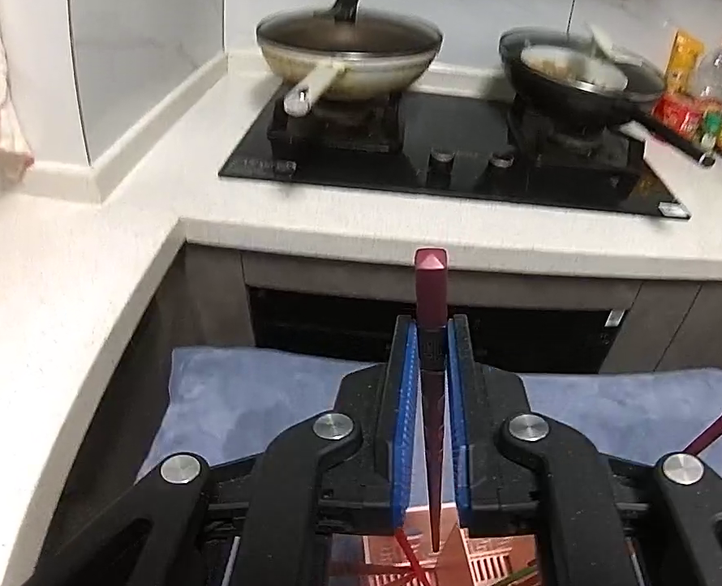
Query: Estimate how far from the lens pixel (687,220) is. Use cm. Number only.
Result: 69.6
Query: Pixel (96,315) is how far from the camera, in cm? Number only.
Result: 49.7
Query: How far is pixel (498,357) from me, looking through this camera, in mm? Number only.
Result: 797
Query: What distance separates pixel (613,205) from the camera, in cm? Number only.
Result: 71.0
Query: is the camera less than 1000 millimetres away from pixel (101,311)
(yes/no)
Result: Yes.
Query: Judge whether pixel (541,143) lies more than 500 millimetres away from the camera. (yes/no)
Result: Yes.
